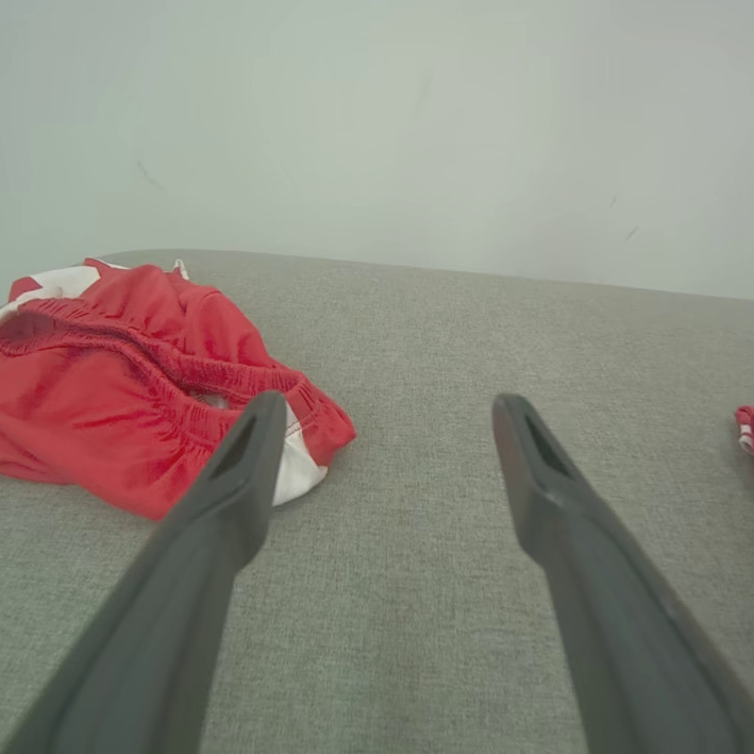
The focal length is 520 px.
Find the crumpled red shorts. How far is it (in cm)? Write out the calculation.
Location: (116, 392)
Opposite edges: (71, 484), (237, 308)
Span in the image = sqrt((237 - 71)^2 + (484 - 308)^2) = 242 px
Actual span: about 11.2 cm
Distance from the camera = focal length * actual span / span in the image = 520 * 11.2 / 242 = 24.1 cm
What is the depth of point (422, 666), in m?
0.18
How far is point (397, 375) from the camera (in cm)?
29.9
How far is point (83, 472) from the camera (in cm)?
21.0
